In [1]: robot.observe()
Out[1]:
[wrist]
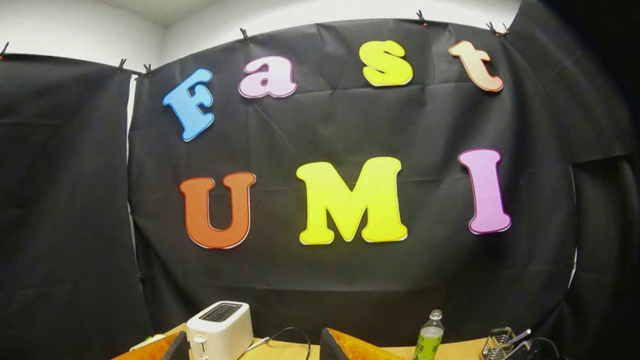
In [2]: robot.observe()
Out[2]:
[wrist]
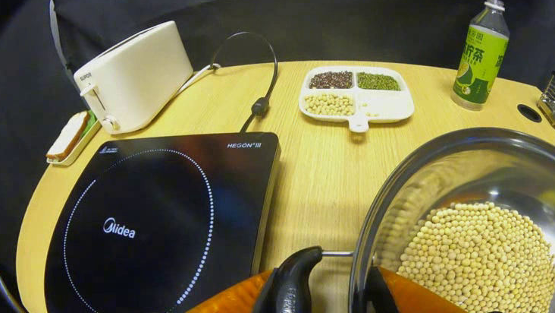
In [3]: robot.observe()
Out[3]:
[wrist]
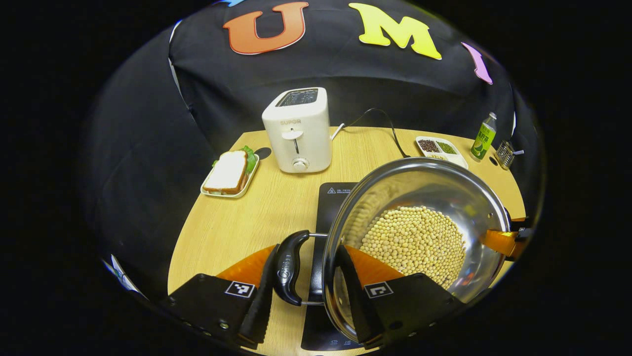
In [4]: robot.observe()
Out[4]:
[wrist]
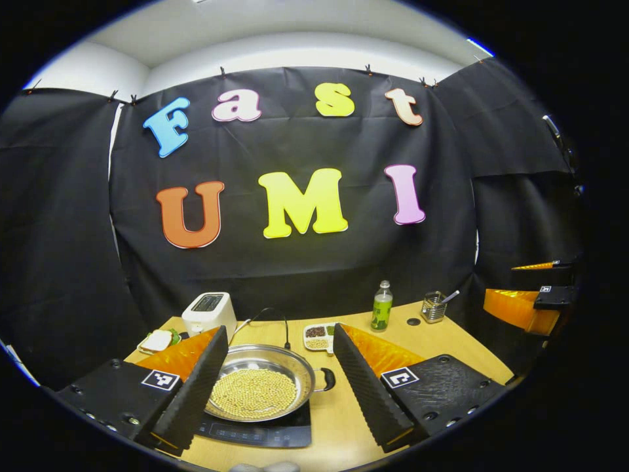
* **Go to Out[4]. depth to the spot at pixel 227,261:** 769 mm
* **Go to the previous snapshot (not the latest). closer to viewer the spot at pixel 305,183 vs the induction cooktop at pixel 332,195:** the induction cooktop at pixel 332,195
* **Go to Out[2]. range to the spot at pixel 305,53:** 508 mm
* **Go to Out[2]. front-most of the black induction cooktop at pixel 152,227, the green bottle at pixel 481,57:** the black induction cooktop
